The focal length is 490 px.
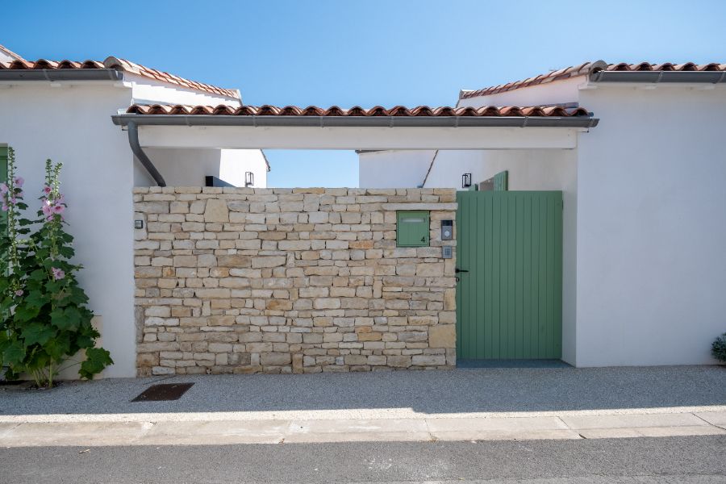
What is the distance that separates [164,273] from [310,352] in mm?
2044

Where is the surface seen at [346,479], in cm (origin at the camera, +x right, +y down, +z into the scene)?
(-12, 171, 352)

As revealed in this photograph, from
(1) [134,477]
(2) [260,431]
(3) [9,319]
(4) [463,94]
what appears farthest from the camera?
(4) [463,94]

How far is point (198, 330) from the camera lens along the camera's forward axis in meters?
6.03

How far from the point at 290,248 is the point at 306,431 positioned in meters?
2.40

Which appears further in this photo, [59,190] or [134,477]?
[59,190]

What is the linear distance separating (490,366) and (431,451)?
255 cm

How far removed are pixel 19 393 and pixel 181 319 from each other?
1824 millimetres

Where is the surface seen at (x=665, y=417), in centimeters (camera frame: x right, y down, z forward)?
(284, 164, 458)

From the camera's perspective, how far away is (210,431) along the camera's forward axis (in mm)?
4355

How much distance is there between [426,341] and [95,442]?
12.0ft

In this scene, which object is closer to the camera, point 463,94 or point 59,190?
point 59,190

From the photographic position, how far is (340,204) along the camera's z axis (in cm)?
610

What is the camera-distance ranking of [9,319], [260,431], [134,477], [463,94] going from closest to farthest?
[134,477]
[260,431]
[9,319]
[463,94]

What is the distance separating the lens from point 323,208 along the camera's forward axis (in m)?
6.09

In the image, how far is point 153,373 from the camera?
19.7ft

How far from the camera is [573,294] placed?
20.3ft

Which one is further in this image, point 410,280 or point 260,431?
point 410,280

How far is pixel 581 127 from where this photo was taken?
235 inches

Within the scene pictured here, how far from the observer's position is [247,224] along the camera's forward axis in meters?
6.06

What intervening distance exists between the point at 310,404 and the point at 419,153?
1113 centimetres

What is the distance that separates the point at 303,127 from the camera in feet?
19.4

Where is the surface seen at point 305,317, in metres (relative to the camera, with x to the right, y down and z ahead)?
(-0.72, 0.94, 6.08)
